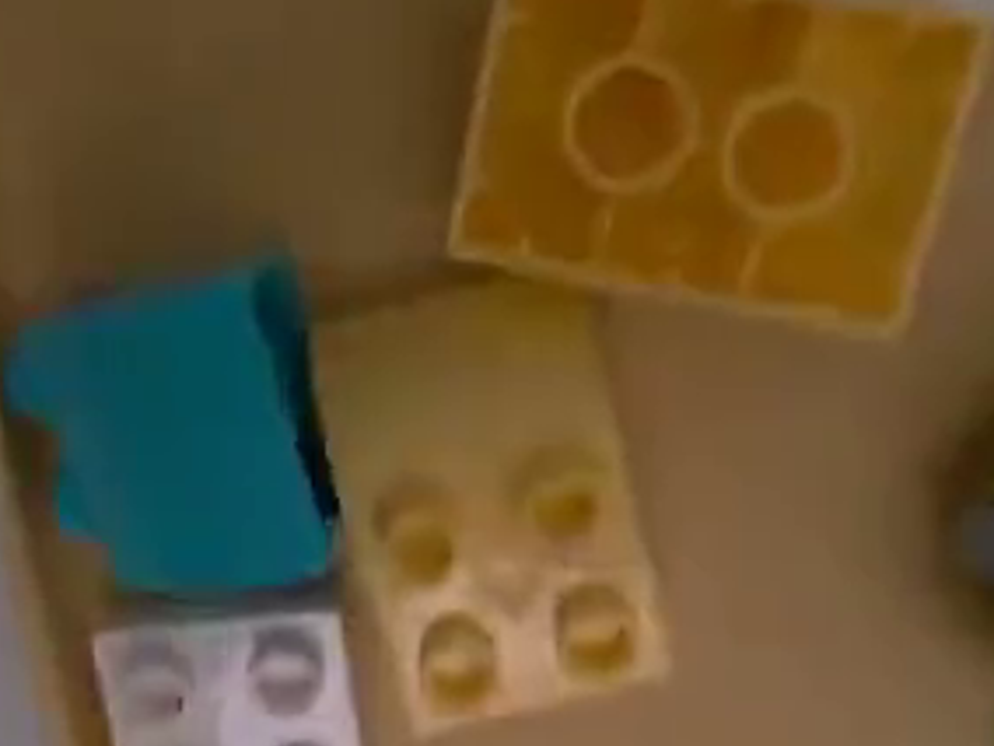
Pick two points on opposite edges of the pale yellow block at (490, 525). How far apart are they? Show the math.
True size ≈ 5.0 cm
Edge pixels: (437, 294), (534, 713)
Size in the image = √((534 - 437)² + (713 - 294)²) = 430 px
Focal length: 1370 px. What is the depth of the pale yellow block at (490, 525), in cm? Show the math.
Distance from the camera = focal length × true size / size in the image = 1370 × 5.0 / 430 = 15.9 cm
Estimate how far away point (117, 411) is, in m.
0.147
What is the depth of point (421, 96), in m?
0.155
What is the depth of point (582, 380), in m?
0.153
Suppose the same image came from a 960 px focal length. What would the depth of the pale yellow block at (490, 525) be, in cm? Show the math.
Distance from the camera = focal length × true size / size in the image = 960 × 5.0 / 430 = 11.2 cm
